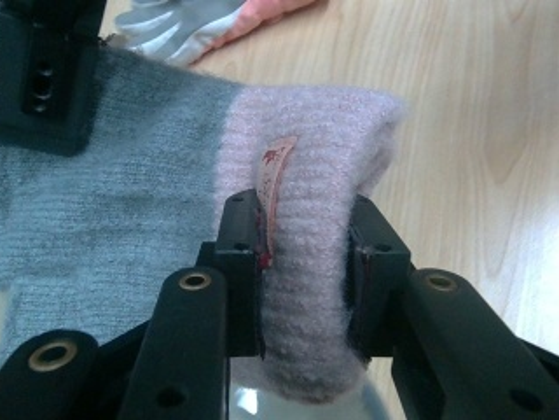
real distance pixel (173, 27) to the pink cuff at (310, 175): 32.6 cm.
camera proximity pixel (161, 42) vs pixel (435, 233): Pixel (435, 233).
distance from camera to the pink cuff at (310, 175): 9.5 cm.
camera-to-pixel (289, 170) distance: 9.9 cm.
pixel (168, 203) range from camera: 12.6 cm.
distance camera to pixel (48, 193): 12.1 cm.
farther from camera (pixel (11, 203) vs pixel (173, 27)): Pixel (173, 27).
3D dist pixel (289, 170) to pixel (11, 203): 9.4 cm.
